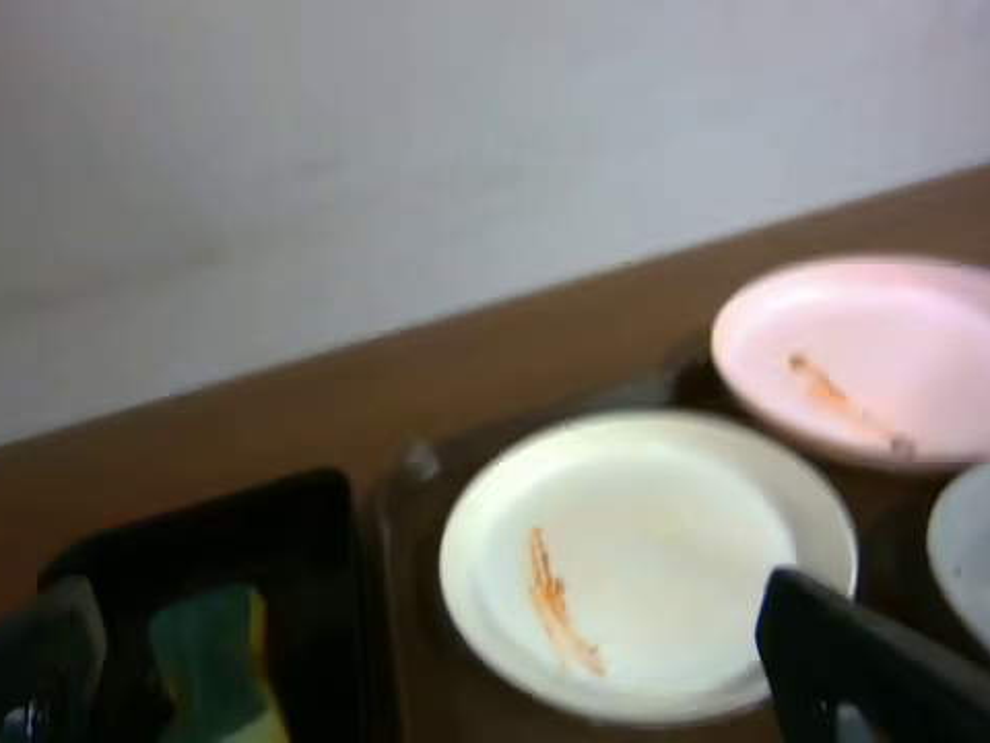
The back plate seen at (889, 366) on the left side of the tool? Return a boolean. -> false
How much reach is still needed along the approach axis to get level with the back plate seen at (889, 366)? -> about 28.8 centimeters
